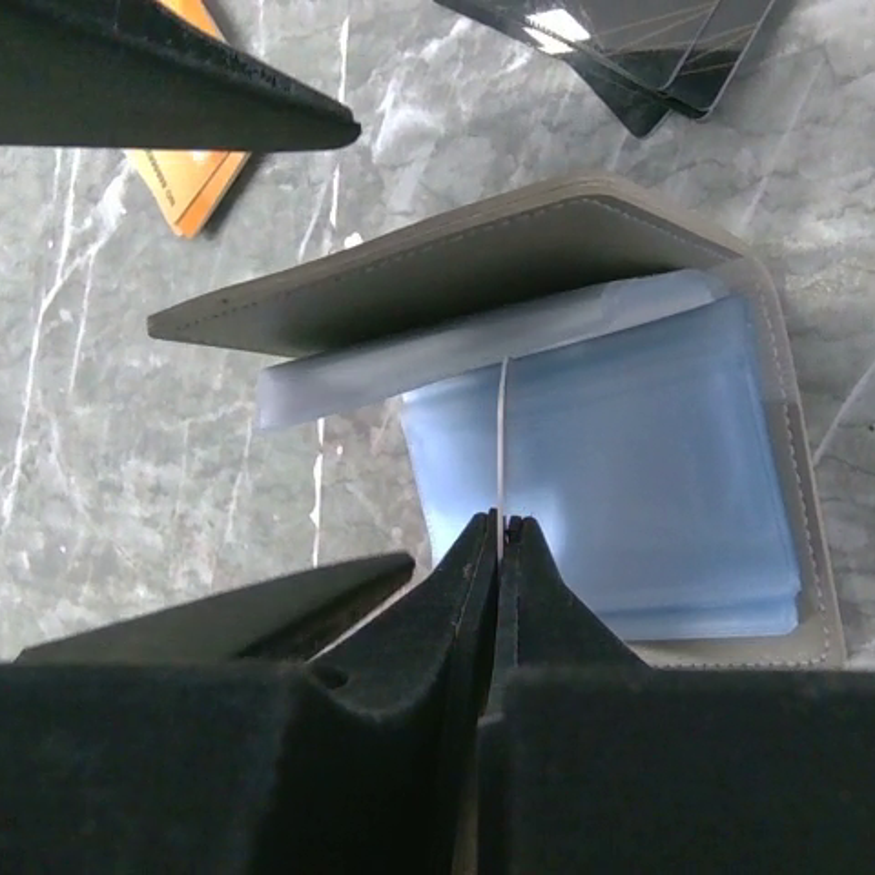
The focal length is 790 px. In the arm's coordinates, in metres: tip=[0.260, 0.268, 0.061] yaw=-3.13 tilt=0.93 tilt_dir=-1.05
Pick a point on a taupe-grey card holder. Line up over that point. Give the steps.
Taupe-grey card holder: pixel (576, 232)
Spot straight below the gripper: (589, 506)
Gap right in the picture ≈ 0.016 m
Gap up in the picture ≈ 0.054 m
Picture right, in the arm's axes = (cos(yaw), sin(yaw)) = (cos(-3.13), sin(-3.13)) = (-1.000, -0.012)
Picture up, in the arm's axes = (-sin(yaw), cos(yaw)) = (0.012, -1.000)
Move = gap right × picture right + gap up × picture up = 0.016 × (-1.000, -0.012) + 0.054 × (0.012, -1.000) = (-0.015, -0.054) m
New position = tip + move = (0.260, 0.268) + (-0.015, -0.054) = (0.245, 0.214) m
Length of the move = √((-0.015)² + (-0.054)²) = 0.056 m
Already lined up (within 0.02 m)? 0.056 ≥ 0.02, so no
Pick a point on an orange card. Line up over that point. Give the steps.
Orange card: pixel (185, 177)
Spot straight below the gripper: (589, 506)
Gap right in the picture ≈ -0.152 m
Gap up in the picture ≈ 0.091 m
Picture right, in the arm's axes = (cos(yaw), sin(yaw)) = (cos(-3.13), sin(-3.13)) = (-1.000, -0.012)
Picture up, in the arm's axes = (-sin(yaw), cos(yaw)) = (0.012, -1.000)
Move = gap right × picture right + gap up × picture up = -0.152 × (-1.000, -0.012) + 0.091 × (0.012, -1.000) = (0.153, -0.089) m
New position = tip + move = (0.260, 0.268) + (0.153, -0.089) = (0.413, 0.179) m
Length of the move = √(0.153² + (-0.089)²) = 0.177 m
Already lined up (within 0.02 m)? 0.177 ≥ 0.02, so no
